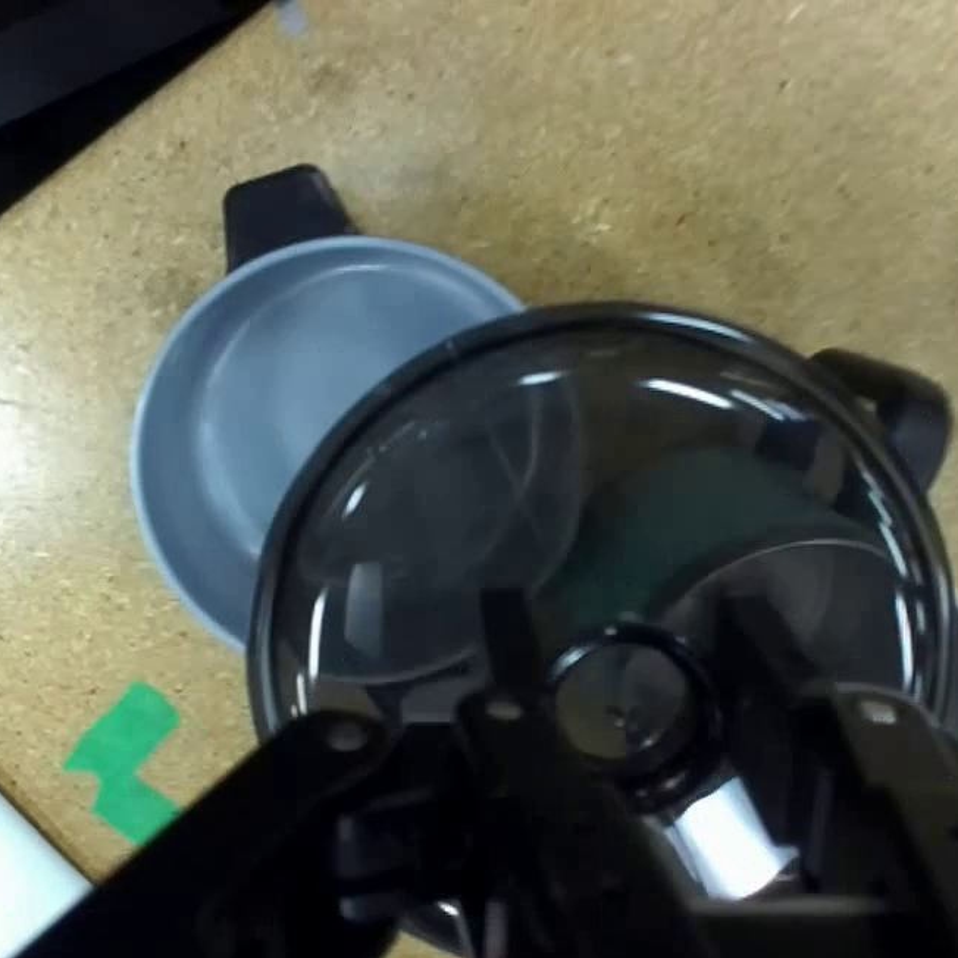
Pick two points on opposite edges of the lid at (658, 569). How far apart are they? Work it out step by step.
Real size ≈ 11.2 cm
Endpoints: (300, 477), (945, 643)
Size in the image = sqrt((945 - 300)^2 + (643 - 477)^2) = 666 px
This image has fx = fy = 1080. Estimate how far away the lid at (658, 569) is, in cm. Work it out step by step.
Distance from the camera = focal length * real size / size in the image = 1080 * 11.2 / 666 = 18.2 cm
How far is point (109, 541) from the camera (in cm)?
36.6
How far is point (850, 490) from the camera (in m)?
0.181
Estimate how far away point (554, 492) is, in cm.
18.0
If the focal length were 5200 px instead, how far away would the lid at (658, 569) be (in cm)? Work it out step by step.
Distance from the camera = focal length * real size / size in the image = 5200 * 11.2 / 666 = 87.4 cm
